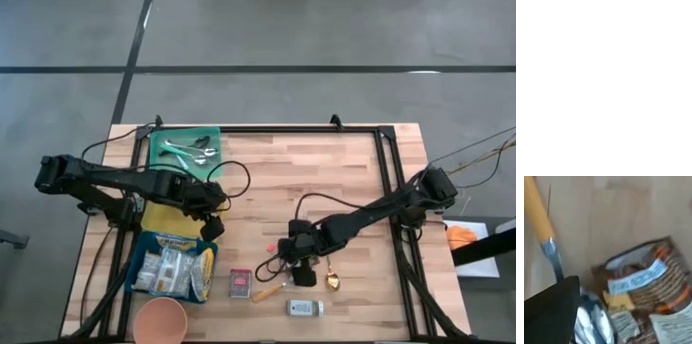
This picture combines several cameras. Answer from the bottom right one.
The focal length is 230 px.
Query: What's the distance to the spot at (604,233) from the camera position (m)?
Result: 0.175 m
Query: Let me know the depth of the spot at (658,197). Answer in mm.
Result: 168 mm
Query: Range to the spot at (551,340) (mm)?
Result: 81 mm
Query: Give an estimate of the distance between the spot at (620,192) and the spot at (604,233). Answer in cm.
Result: 3.3 cm
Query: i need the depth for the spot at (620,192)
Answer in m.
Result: 0.173 m
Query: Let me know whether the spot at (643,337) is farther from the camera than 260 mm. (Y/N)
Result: N
